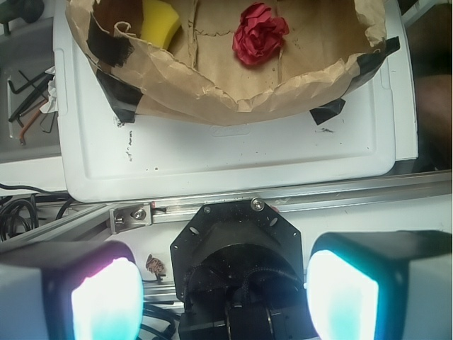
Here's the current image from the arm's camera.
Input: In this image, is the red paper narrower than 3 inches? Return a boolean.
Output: true
